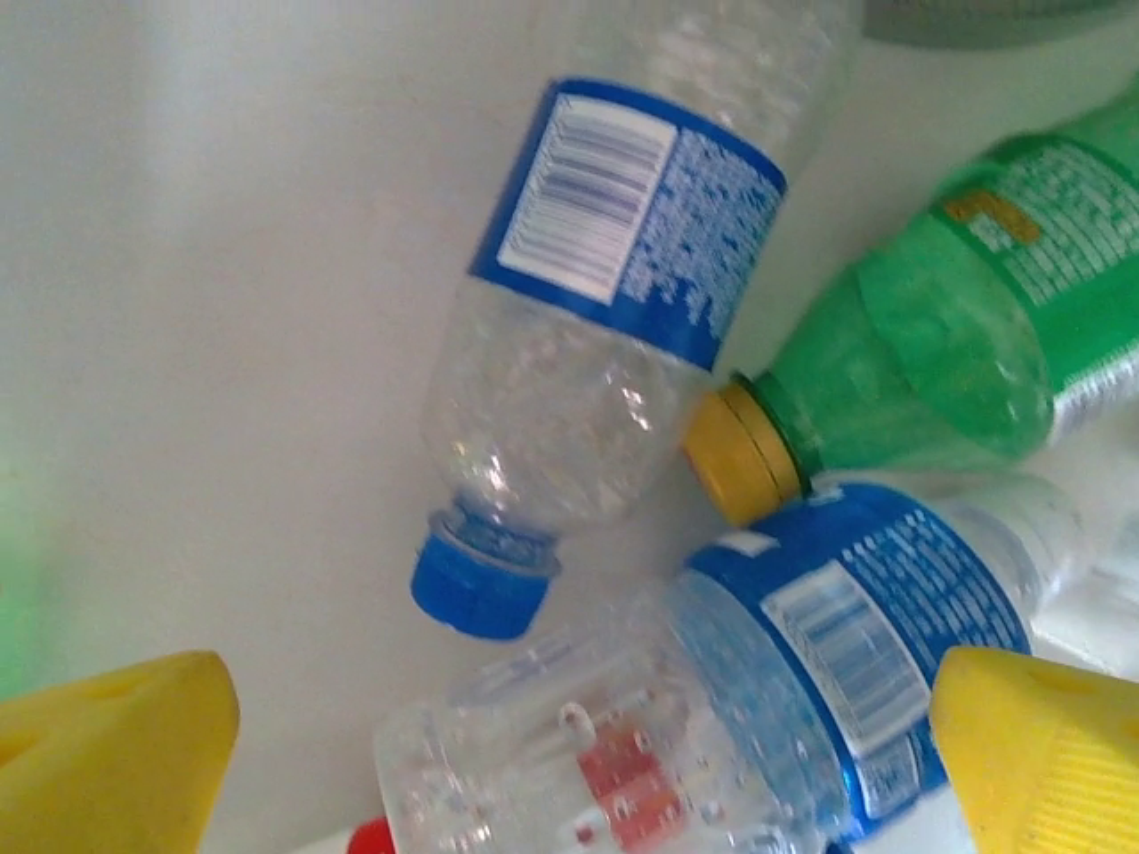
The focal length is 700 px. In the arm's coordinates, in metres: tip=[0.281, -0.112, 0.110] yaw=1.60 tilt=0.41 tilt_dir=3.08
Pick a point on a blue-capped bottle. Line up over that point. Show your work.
Blue-capped bottle: at (604, 338)
Going straight down, the gripper lands at: (569, 571)
Offset right in the image ≈ 0.006 m
Offset up in the image ≈ 0.049 m
Image right, in the arm's axes = (cos(yaw), sin(yaw)) = (cos(1.60), sin(1.60)) = (-0.029, 1.000)
Image up, in the arm's axes = (-sin(yaw), cos(yaw)) = (-1.000, -0.029)
Move = offset right × image right + offset up × image up = 0.006 × (-0.029, 1.000) + 0.049 × (-1.000, -0.029) = (-0.049, 0.005) m
New position = tip + move = (0.281, -0.112) + (-0.049, 0.005) = (0.232, -0.107) m
Length of the move = √((-0.049)² + 0.005²) = 0.049 m
Lined up to begin with (within 0.02 m)? 0.049 ≥ 0.02, so no
